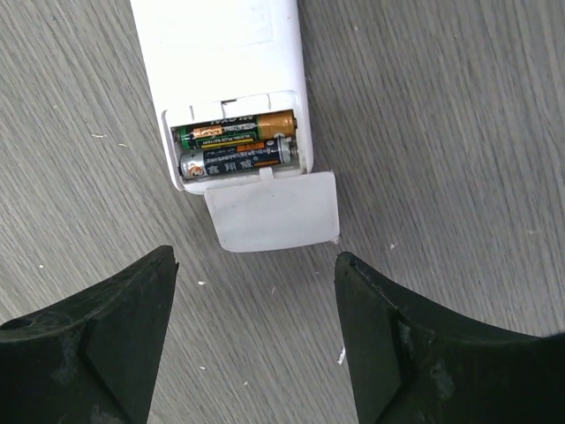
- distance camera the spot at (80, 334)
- It's about 69mm away.
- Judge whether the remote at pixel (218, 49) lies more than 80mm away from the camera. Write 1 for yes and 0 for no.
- 1
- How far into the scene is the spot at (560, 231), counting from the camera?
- About 162mm from the camera.
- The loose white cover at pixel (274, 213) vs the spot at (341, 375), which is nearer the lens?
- That's the loose white cover at pixel (274, 213).
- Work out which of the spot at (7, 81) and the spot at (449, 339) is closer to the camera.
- I'd say the spot at (449, 339).
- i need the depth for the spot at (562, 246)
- The spot at (562, 246) sits about 165mm away.
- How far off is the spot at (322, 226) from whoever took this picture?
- The camera is 154mm from the spot at (322, 226).
